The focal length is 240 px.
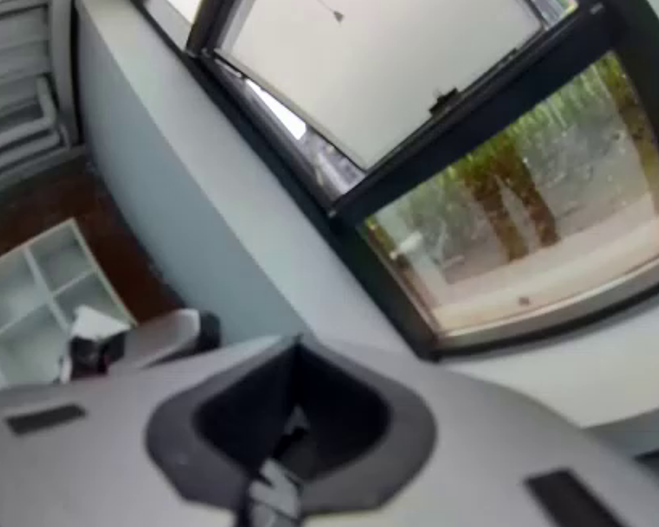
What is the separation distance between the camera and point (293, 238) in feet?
2.292

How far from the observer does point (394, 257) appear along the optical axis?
38.01 inches

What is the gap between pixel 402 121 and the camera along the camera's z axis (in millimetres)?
759

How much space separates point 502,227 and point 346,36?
2.637 ft

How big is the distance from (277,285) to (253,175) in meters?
0.341

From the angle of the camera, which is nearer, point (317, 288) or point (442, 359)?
point (317, 288)

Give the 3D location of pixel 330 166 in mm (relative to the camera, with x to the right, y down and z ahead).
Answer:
(9, -393, 933)

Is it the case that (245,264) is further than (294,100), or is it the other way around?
(294,100)

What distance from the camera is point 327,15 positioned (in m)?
0.516

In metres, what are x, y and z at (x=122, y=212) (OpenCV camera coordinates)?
(-1.467, -0.313, 1.336)

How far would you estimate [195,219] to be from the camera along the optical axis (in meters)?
0.660

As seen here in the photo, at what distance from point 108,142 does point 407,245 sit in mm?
1511

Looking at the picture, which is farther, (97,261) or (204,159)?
(97,261)

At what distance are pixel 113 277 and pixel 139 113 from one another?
47.41 inches

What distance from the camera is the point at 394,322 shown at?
2.780 ft

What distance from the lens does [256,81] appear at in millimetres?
699

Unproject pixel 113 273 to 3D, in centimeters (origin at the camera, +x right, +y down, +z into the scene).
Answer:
(-137.8, 12.3, 121.9)

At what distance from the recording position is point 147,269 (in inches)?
54.46

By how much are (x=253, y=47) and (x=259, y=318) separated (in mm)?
977

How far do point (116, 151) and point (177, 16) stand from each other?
732 millimetres

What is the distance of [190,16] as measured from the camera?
66.7cm
